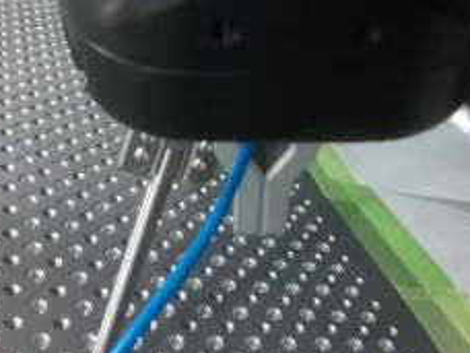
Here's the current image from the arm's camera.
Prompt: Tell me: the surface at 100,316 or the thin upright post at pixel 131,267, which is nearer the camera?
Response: The thin upright post at pixel 131,267 is in front.

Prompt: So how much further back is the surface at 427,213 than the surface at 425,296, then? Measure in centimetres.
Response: Roughly 10.5 cm farther from the camera.

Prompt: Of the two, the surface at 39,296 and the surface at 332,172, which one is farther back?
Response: The surface at 332,172 is further away.

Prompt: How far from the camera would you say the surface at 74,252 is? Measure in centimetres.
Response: I'd estimate 31.7 cm.

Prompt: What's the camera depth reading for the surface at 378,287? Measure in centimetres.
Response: Roughly 37.8 cm from the viewpoint.

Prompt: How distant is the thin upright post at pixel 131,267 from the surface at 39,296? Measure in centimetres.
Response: Just about 8.1 cm.

